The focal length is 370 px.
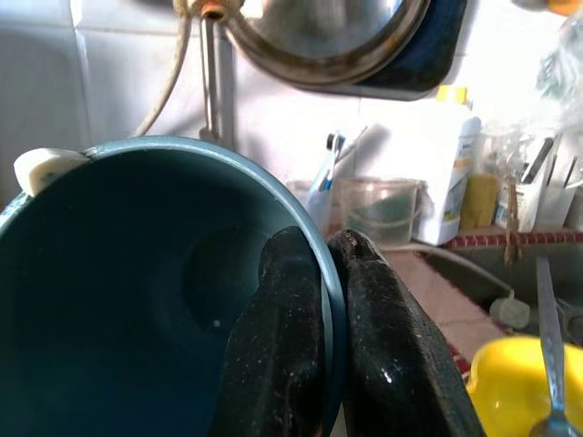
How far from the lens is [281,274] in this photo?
0.070 metres

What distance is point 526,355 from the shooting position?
24.2 centimetres

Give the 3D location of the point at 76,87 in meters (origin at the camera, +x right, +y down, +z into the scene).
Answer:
(-0.280, -0.167, 0.465)

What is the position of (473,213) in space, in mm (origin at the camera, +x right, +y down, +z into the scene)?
(303, -8, 620)

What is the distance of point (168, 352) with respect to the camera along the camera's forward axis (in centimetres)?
13.5

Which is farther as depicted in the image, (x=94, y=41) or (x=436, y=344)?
(x=94, y=41)

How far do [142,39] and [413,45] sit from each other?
0.353m

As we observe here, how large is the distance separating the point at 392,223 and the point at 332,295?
440mm

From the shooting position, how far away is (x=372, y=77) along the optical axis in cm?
50.1

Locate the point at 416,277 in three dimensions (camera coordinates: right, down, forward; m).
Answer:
(0.153, 0.074, 0.457)

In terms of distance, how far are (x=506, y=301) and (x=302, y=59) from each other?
19.69 inches

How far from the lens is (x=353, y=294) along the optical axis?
69 millimetres

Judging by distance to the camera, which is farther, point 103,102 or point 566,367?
point 103,102

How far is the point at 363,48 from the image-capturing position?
17.55 inches

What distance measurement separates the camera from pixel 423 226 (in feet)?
1.786

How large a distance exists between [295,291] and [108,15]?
52.3 centimetres

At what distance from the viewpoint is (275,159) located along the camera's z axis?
1.801ft

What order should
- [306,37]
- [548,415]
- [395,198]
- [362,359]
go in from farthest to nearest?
[395,198] → [306,37] → [548,415] → [362,359]

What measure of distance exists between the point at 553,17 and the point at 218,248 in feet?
2.209

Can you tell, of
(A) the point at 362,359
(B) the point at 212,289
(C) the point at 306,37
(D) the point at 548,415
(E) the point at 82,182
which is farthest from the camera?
(C) the point at 306,37

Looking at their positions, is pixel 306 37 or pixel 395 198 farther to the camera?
pixel 395 198

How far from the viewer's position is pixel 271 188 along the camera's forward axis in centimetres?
7.5

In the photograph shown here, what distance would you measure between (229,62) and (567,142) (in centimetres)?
51.4
